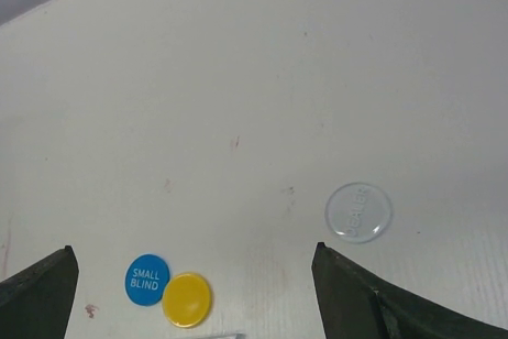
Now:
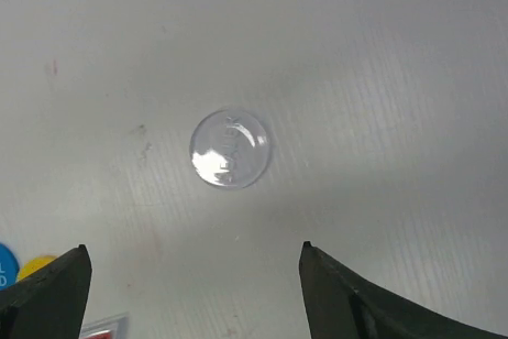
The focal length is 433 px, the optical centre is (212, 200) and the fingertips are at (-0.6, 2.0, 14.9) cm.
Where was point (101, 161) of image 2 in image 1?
[253, 211]
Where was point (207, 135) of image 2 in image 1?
[341, 199]
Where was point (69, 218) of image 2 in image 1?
[219, 249]
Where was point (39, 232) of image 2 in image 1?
[191, 255]
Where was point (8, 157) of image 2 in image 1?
[185, 198]
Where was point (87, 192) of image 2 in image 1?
[237, 231]
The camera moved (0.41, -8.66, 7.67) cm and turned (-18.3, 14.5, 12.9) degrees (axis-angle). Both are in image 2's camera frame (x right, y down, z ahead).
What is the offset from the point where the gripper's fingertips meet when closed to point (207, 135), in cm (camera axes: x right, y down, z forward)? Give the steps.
In image 1: (341, 199)
Lens distortion: small
Without the rotation = (341, 199) rotated by (18.3, -14.5, -12.9) degrees = (213, 42)
Disparity in y = 42 - 135 = -93 px
Pixels from centre = 42 - 200 = -158 px
Depth = (focal length × move down - pixels from centre × move ahead) / disparity = (433 × (-8.66) - (-158) × 7.67) / (-93) = (-3749.78 - (-1211.86)) / (-93) = -2537.92 / (-93) = 27.3 cm
Right of the camera = (x - centre x) × depth / focal length = (207 - 212) × 27.3 / 433 = -0.3 cm
Down from the camera = (y - centre y) × depth / focal length = (135 - 200) × 27.3 / 433 = -4.1 cm
From the fingertips = (right, down, depth) - fingertips = (-0.3, -4.1, 27.3) - (-0.6, 2.0, 14.9) = (0.3, -6.1, 12.4) cm
Between the fingers? no
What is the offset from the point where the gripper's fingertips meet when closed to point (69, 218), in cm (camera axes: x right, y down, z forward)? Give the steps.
In image 1: (219, 249)
Lens distortion: small
Without the rotation = (219, 249) rotated by (18.3, -14.5, -12.9) degrees = (102, 119)
Disparity in y = 119 - 218 = -99 px
Pixels from centre = 119 - 200 = -81 px
Depth = (focal length × move down - pixels from centre × move ahead) / disparity = (433 × (-8.66) - (-81) × 7.67) / (-99) = (-3749.78 - (-621.27)) / (-99) = -3128.51 / (-99) = 31.6 cm
Right of the camera = (x - centre x) × depth / focal length = (69 - 212) × 31.6 / 433 = -10.4 cm
Down from the camera = (y - centre y) × depth / focal length = (218 - 200) × 31.6 / 433 = 1.3 cm
From the fingertips = (right, down, depth) - fingertips = (-10.4, 1.3, 31.6) - (-0.6, 2.0, 14.9) = (-9.8, -0.7, 16.7) cm
Between the fingers? no
